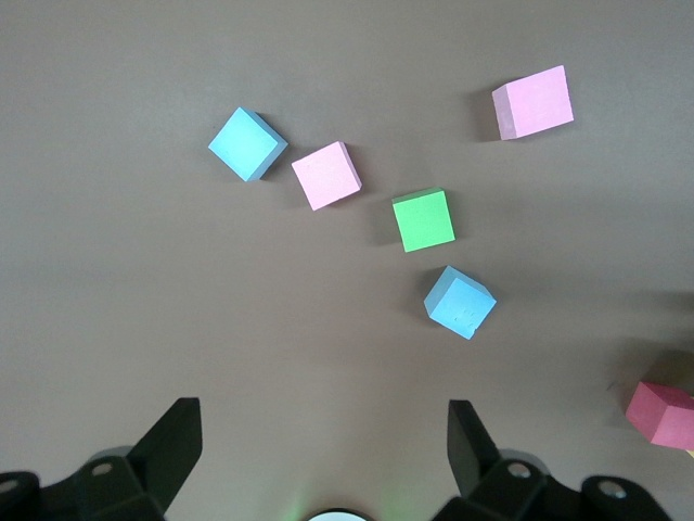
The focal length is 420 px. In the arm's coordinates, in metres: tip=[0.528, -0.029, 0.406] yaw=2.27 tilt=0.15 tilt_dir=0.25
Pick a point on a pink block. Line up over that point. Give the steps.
Pink block: at (534, 103)
Going straight down, the gripper lands at: (361, 244)
Gap right in the image ~ 0.193 m
Gap up in the image ~ 0.164 m
Image right, in the arm's axes = (cos(yaw), sin(yaw)) = (cos(2.27), sin(2.27)) = (-0.644, 0.765)
Image up, in the arm's axes = (-sin(yaw), cos(yaw)) = (-0.765, -0.644)
Move = gap right * image right + gap up * image up = 0.193 * (-0.644, 0.765) + 0.164 * (-0.765, -0.644) = (-0.250, 0.042) m
New position = tip + move = (0.528, -0.029) + (-0.250, 0.042) = (0.278, 0.013) m
Length of the move = sqrt((-0.250)**2 + 0.042**2) = 0.254 m
Lined up before moving (within 0.02 m)? 0.254 >= 0.02, so no
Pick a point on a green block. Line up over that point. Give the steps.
Green block: at (423, 216)
Going straight down, the gripper lands at: (361, 244)
Gap right in the image ~ 0.074 m
Gap up in the image ~ 0.043 m
Image right, in the arm's axes = (cos(yaw), sin(yaw)) = (cos(2.27), sin(2.27)) = (-0.644, 0.765)
Image up, in the arm's axes = (-sin(yaw), cos(yaw)) = (-0.765, -0.644)
Move = gap right * image right + gap up * image up = 0.074 * (-0.644, 0.765) + 0.043 * (-0.765, -0.644) = (-0.081, 0.029) m
New position = tip + move = (0.528, -0.029) + (-0.081, 0.029) = (0.447, 0.000) m
Length of the move = sqrt((-0.081)**2 + 0.029**2) = 0.086 m
Lined up before moving (within 0.02 m)? 0.086 >= 0.02, so no
